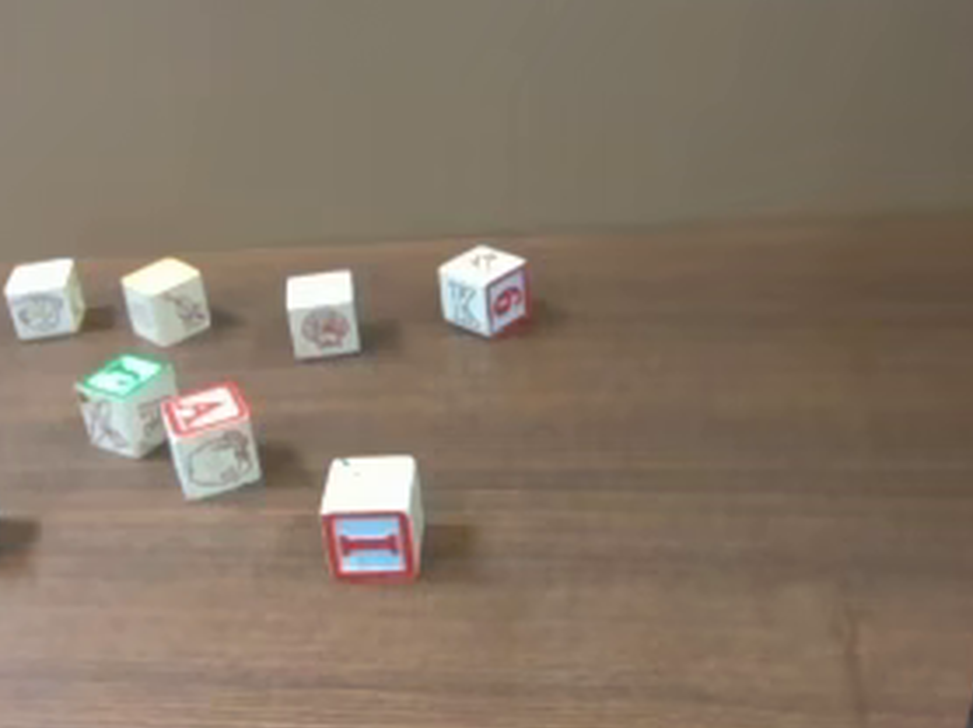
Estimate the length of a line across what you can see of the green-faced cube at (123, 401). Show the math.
Actual size ≈ 4.0 cm
Edge pixels: (113, 449), (135, 353)
Apparent size = √((135 - 113)² + (449 - 353)²) = 98 px
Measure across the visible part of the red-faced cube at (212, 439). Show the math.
Actual size ≈ 3.9 cm
Edge pixels: (200, 393), (226, 491)
Apparent size = √((226 - 200)² + (491 - 393)²) = 101 px
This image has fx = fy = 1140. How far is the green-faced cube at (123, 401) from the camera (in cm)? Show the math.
Distance from the camera = focal length × actual size / apparent size = 1140 × 4.0 / 98 = 46.5 cm
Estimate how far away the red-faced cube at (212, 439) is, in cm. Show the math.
Distance from the camera = focal length × actual size / apparent size = 1140 × 3.9 / 101 = 44.0 cm
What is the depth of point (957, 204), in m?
0.600
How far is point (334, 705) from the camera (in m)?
0.336
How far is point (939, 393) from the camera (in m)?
0.450
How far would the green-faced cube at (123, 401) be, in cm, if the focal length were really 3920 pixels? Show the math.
Distance from the camera = focal length × actual size / apparent size = 3920 × 4.0 / 98 = 160.0 cm
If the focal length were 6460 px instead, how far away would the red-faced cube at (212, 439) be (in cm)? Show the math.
Distance from the camera = focal length × actual size / apparent size = 6460 × 3.9 / 101 = 249.4 cm
